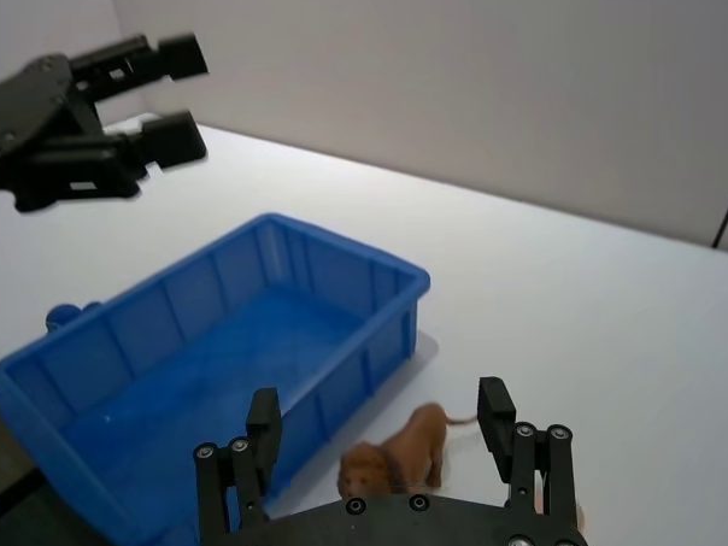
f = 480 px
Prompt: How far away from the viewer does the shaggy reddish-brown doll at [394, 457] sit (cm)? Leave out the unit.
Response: 24.0

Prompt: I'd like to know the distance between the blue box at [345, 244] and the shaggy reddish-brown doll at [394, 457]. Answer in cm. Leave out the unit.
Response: 18.7

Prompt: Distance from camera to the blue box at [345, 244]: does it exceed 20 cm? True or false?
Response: True.

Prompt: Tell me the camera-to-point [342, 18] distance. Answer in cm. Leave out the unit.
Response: 58.0

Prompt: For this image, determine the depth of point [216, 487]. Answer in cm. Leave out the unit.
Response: 13.0

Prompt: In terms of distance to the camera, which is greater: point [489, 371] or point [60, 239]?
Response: point [60, 239]

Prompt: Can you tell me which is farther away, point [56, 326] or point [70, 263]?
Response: point [70, 263]

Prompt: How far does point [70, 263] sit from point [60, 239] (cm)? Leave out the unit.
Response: 6.7

